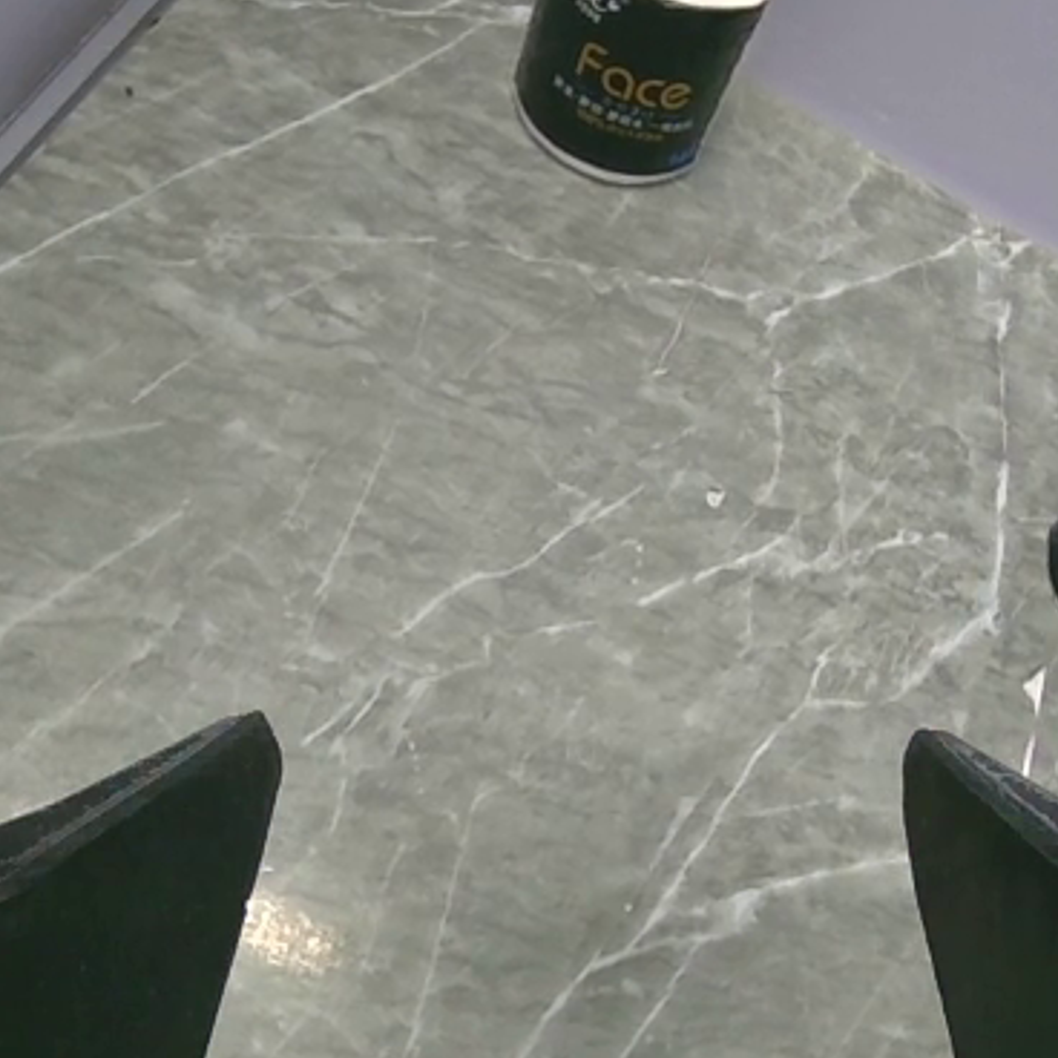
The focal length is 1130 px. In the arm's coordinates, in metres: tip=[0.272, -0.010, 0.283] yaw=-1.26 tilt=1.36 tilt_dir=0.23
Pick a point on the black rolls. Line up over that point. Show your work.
Black rolls: pixel (642, 35)
Spot straight below the gripper: (334, 1001)
Gap right in the image ~ 0.071 m
Gap up in the image ~ 0.394 m
Image right, in the arm's axes = (cos(yaw), sin(yaw)) = (cos(-1.26), sin(-1.26)) = (0.306, -0.952)
Image up, in the arm's axes = (-sin(yaw), cos(yaw)) = (0.952, 0.306)
Move = gap right * image right + gap up * image up = 0.071 * (0.306, -0.952) + 0.394 * (0.952, 0.306) = (0.397, 0.053) m
Goal = tip + move = (0.272, -0.010) + (0.397, 0.053) = (0.669, 0.043) m
Length of the move = sqrt(0.397**2 + 0.053**2) = 0.401 m
Lined up before moving (within 0.02 m)? 0.401 >= 0.02, so no
